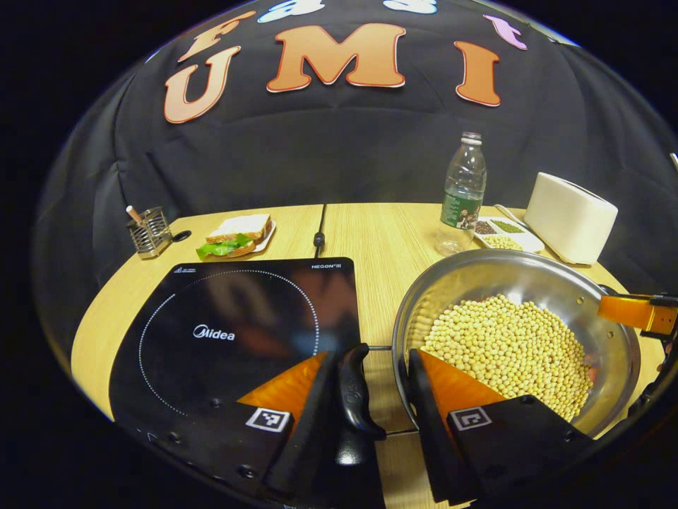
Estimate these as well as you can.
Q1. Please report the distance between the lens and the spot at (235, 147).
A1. Approximately 0.544 m.

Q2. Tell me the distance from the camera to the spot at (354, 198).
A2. 0.632 m or so.

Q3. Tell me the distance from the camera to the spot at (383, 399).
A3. Depth: 0.156 m.

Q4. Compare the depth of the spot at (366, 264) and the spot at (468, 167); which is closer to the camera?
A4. Pretty sure it's the spot at (468, 167).

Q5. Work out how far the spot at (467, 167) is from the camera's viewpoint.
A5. The camera is 0.258 m from the spot at (467, 167).

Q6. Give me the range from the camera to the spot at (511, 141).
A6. About 0.433 m from the camera.

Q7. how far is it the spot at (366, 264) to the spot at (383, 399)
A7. The distance is about 0.225 m.

